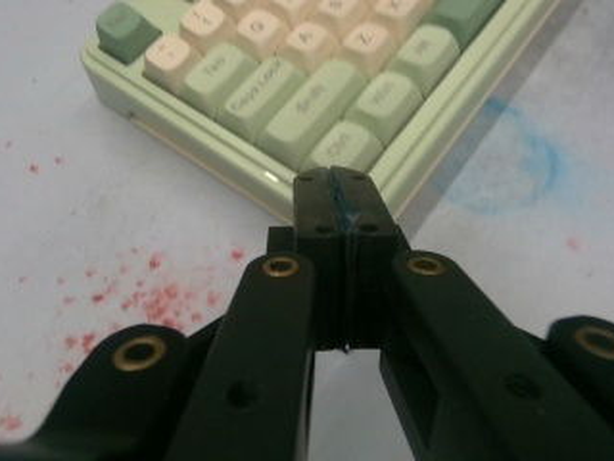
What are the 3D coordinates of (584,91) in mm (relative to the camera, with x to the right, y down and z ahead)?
(103, -52, 154)

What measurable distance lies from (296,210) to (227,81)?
7.5 centimetres

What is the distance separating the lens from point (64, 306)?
0.507 feet

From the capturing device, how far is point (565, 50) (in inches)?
6.39

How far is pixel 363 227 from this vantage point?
0.087 meters

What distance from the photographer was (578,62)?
0.522ft

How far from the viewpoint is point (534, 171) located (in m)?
0.145

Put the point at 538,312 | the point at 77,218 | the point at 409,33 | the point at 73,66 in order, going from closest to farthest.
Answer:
the point at 538,312
the point at 409,33
the point at 77,218
the point at 73,66

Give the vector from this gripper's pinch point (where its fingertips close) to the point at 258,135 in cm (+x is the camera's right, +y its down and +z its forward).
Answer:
(-2.1, -2.7, 3.2)

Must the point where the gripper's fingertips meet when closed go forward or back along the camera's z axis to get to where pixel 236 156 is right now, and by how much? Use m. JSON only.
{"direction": "forward", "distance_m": 0.034}

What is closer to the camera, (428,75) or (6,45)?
(428,75)

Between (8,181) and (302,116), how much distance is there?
0.143 meters

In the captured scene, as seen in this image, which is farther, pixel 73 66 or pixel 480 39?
pixel 73 66

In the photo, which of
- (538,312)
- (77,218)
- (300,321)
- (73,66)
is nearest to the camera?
(300,321)

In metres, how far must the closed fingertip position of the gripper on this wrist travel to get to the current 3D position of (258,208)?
0.056

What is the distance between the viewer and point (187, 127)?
0.148 meters

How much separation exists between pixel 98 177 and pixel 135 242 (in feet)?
0.129

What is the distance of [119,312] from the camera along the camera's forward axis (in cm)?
15.0

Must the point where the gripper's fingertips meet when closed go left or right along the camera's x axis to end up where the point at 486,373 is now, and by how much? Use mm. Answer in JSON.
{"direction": "right", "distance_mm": 19}

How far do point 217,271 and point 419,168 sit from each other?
0.079 meters

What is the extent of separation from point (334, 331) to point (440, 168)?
87mm

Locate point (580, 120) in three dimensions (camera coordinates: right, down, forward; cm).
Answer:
(9.9, -4.0, 14.9)

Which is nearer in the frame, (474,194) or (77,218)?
(474,194)

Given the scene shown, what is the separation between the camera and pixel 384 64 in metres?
0.144

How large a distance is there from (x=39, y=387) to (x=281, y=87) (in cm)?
13.2

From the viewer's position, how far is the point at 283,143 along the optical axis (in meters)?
0.131

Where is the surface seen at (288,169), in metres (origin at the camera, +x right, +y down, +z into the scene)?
(-0.006, -0.020, 0.135)
